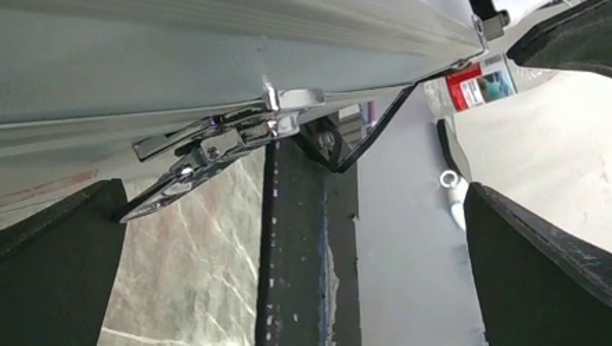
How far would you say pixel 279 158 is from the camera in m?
0.409

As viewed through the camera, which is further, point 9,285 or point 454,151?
point 454,151

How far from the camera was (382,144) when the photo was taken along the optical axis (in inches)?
24.59

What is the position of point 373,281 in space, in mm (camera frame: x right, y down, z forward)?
(55, 87, 493)

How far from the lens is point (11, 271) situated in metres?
0.094

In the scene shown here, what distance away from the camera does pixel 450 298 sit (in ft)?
2.290

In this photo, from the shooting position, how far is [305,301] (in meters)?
0.383

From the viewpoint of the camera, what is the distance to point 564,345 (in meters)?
0.090

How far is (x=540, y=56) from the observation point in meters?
0.137

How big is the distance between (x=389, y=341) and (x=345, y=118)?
190mm

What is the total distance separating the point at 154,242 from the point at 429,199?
513 mm

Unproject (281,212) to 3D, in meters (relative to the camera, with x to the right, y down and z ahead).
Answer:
(-0.015, 0.025, 0.390)

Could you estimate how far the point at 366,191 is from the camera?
54.0 cm

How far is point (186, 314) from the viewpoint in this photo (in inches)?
11.15

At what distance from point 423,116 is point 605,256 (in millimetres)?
751

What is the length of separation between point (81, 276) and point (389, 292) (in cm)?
42.6

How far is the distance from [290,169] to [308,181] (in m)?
0.023

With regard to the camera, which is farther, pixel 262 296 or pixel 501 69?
pixel 501 69

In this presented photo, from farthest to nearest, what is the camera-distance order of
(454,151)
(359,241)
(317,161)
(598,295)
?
1. (454,151)
2. (359,241)
3. (317,161)
4. (598,295)

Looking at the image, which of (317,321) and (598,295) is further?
(317,321)

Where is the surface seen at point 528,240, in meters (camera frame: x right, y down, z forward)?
(0.039, 0.012, 0.105)

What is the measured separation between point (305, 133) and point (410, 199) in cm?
26.5

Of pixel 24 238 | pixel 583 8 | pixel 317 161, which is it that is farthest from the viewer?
pixel 317 161
